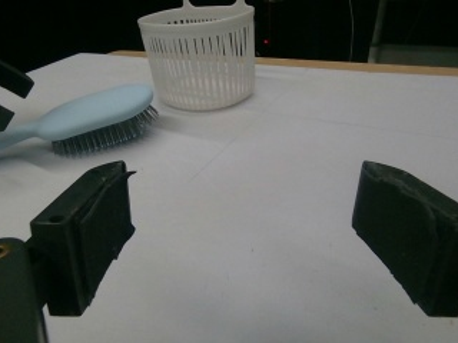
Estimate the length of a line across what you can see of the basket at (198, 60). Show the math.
Physical size ≈ 11.5 cm
Opposite edges: (148, 55), (254, 55)
Apparent size = 254 - 148 = 106 px
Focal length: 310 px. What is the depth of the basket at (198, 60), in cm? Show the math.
Distance = focal length * physical size / apparent size = 310 * 11.5 / 106 = 33.6 cm
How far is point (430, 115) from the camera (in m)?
0.290
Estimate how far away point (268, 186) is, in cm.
23.0
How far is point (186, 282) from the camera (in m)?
0.170
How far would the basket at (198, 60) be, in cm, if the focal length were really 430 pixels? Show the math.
Distance = focal length * physical size / apparent size = 430 * 11.5 / 106 = 46.7 cm
